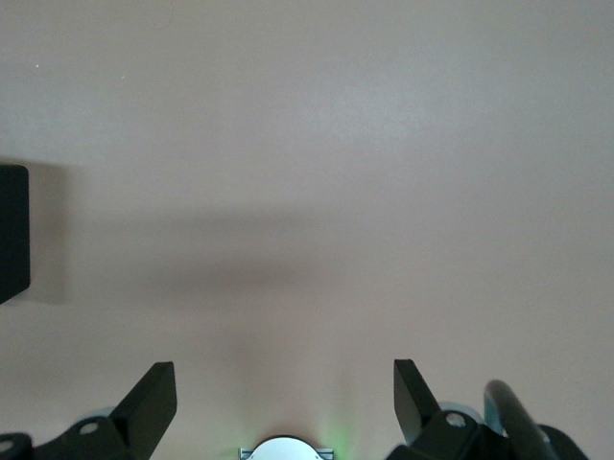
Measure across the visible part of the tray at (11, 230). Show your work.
True size ≈ 22.6 cm
Edge pixels: (15, 165), (15, 296)
Apparent size = 296 − 165 = 131 px
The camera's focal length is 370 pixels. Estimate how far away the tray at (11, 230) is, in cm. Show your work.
Depth = focal length × true size ÷ apparent size = 370 × 22.6 ÷ 131 = 63.8 cm
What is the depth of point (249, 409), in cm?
71.5
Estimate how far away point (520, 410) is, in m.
0.14
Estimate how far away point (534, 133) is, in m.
0.59
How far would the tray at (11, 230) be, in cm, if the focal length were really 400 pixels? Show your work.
Depth = focal length × true size ÷ apparent size = 400 × 22.6 ÷ 131 = 69.0 cm
